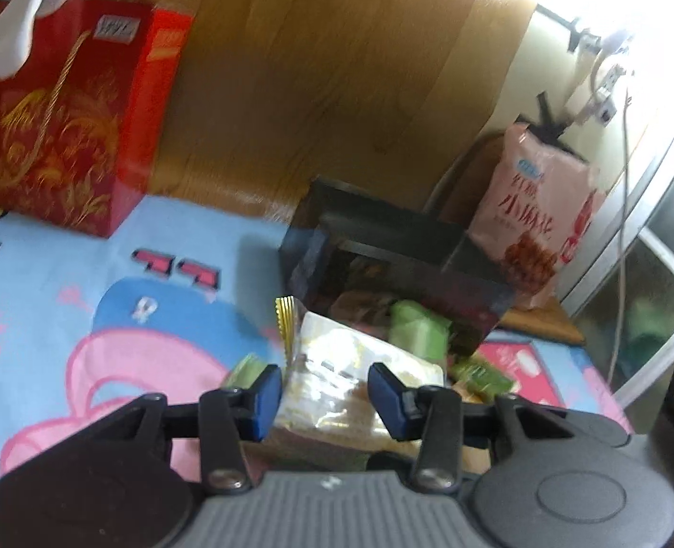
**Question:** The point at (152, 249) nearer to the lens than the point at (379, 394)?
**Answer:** No.

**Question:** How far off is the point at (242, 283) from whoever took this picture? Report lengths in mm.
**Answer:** It's about 287 mm away.

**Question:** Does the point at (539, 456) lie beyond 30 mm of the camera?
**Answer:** Yes.

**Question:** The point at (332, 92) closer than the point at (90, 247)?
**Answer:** No.

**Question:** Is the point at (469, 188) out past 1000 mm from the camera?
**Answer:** No.

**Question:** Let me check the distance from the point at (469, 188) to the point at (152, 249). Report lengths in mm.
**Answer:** That's roughly 402 mm.

